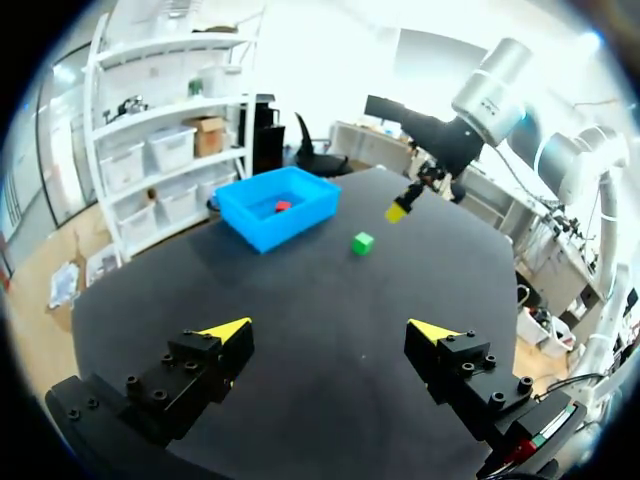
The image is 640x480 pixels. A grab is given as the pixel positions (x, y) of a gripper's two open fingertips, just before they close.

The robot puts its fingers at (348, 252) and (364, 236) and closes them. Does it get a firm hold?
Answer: Yes

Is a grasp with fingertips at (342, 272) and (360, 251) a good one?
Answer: No

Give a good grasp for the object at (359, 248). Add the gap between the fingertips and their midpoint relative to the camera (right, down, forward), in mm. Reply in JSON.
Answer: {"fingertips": [[350, 240], [372, 253]], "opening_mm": 52, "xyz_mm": [65, 4, 423]}

